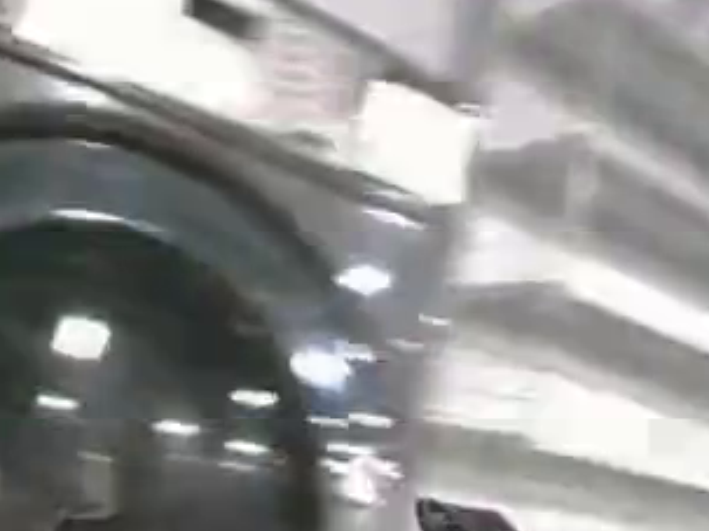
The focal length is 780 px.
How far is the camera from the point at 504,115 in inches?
77.70

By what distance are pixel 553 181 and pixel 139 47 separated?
1485 millimetres

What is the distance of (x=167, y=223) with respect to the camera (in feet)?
1.889

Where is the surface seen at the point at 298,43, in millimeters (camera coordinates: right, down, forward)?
(-48, -176, 638)

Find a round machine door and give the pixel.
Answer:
(26,433)

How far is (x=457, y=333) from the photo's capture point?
1.828 meters

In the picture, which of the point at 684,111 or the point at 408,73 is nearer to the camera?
the point at 408,73

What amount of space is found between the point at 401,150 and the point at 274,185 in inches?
5.47

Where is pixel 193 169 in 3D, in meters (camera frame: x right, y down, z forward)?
(-0.123, -0.072, 0.583)

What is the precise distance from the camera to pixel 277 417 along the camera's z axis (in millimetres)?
625

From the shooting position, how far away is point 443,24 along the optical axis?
1.953 meters

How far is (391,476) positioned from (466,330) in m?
1.176

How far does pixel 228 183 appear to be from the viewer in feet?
1.970

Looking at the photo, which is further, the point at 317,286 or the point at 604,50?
the point at 604,50

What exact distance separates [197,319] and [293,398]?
10.5cm

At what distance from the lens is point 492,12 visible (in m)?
1.968

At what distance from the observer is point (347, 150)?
67.0 cm

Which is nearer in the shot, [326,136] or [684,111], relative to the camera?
[326,136]
